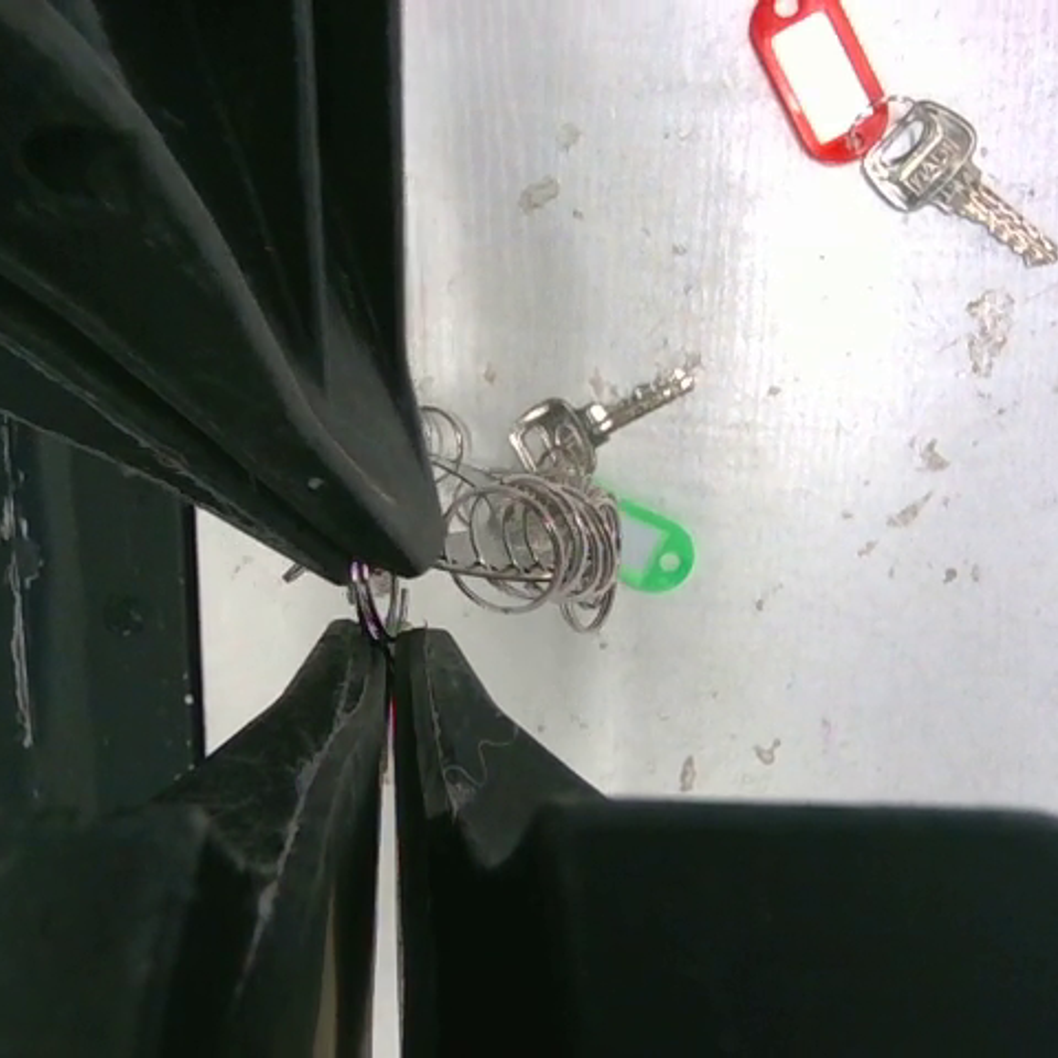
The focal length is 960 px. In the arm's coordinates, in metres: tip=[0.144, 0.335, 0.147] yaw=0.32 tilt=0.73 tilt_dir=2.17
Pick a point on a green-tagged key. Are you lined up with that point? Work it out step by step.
Green-tagged key: pixel (627, 538)
Going straight down, the gripper lands at: (505, 513)
Error right in the picture ≈ 0.035 m
Error up in the picture ≈ -0.008 m
Picture right, in the arm's axes = (cos(yaw), sin(yaw)) = (cos(0.32), sin(0.32)) = (0.949, 0.315)
Picture up, in the arm's axes = (-sin(yaw), cos(yaw)) = (-0.315, 0.949)
Move = error right · picture right + error up · picture up = 0.035 · (0.949, 0.315) + (-0.008) · (-0.315, 0.949) = (0.036, 0.003) m
New position = tip + move = (0.144, 0.335) + (0.036, 0.003) = (0.180, 0.338) m
Length of the move = √(0.036² + 0.003²) = 0.036 m
Lined up (within 0.02 m)? 0.036 ≥ 0.02, so no
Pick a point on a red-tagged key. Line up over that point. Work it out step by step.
Red-tagged key: pixel (891, 122)
Going straight down, the gripper lands at: (505, 513)
Error right in the picture ≈ 0.097 m
Error up in the picture ≈ 0.105 m
Picture right, in the arm's axes = (cos(yaw), sin(yaw)) = (cos(0.32), sin(0.32)) = (0.949, 0.315)
Picture up, in the arm's axes = (-sin(yaw), cos(yaw)) = (-0.315, 0.949)
Move = error right · picture right + error up · picture up = 0.097 · (0.949, 0.315) + 0.105 · (-0.315, 0.949) = (0.059, 0.130) m
New position = tip + move = (0.144, 0.335) + (0.059, 0.130) = (0.203, 0.465) m
Length of the move = √(0.059² + 0.130²) = 0.143 m
Lined up before the move (within 0.02 m)? 0.143 ≥ 0.02, so no
